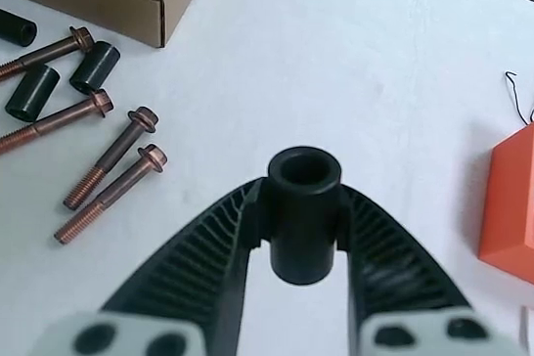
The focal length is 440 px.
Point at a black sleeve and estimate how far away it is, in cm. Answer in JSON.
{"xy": [305, 229], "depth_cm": 12.5}
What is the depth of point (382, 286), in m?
0.090
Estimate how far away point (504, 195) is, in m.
0.325
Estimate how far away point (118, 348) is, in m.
0.071
